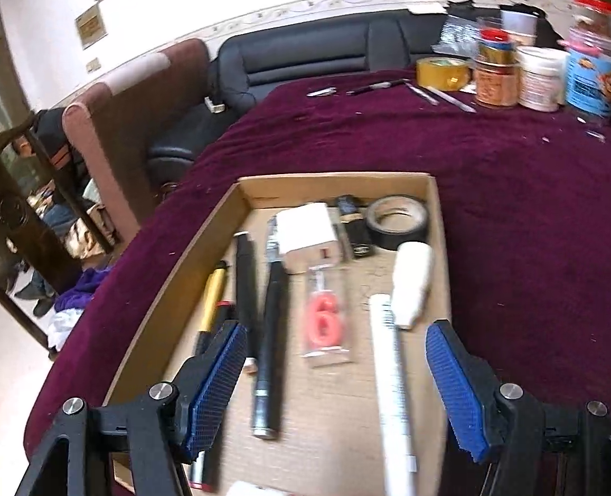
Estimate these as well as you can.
At which pixel can you see the cardboard tray, and how far away, in centimeters?
(273,184), 33.6 centimeters
Which of the spot at pixel (253,152) and the spot at pixel (101,379) is the camera farther from?
The spot at pixel (253,152).
